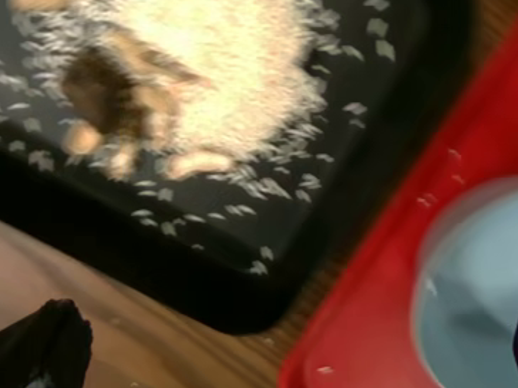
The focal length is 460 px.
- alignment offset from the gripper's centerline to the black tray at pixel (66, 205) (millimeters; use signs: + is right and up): [-116, -46]
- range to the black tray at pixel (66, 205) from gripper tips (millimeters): 175
